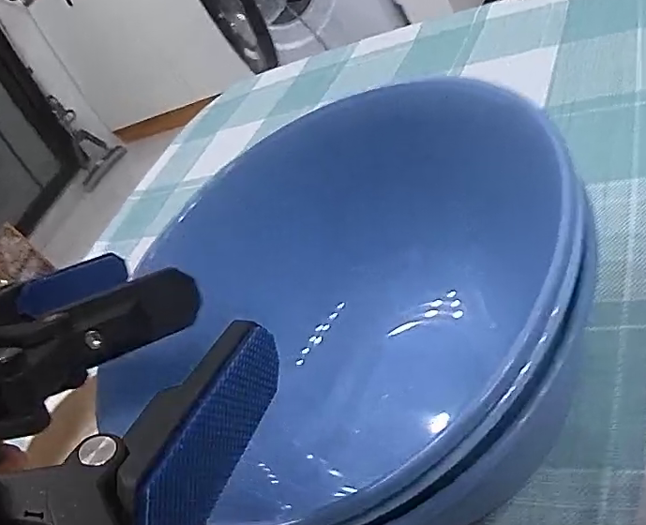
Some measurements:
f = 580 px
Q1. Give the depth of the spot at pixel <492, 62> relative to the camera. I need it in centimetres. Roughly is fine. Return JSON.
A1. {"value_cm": 40}

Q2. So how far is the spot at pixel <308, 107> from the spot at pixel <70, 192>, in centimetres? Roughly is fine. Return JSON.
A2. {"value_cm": 237}

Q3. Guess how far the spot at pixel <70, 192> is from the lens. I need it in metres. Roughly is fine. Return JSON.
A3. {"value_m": 2.56}

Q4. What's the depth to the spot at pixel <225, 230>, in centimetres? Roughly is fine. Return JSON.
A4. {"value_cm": 24}

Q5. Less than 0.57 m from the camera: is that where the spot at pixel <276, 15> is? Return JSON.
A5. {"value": false}

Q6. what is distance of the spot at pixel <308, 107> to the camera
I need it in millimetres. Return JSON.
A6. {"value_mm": 525}

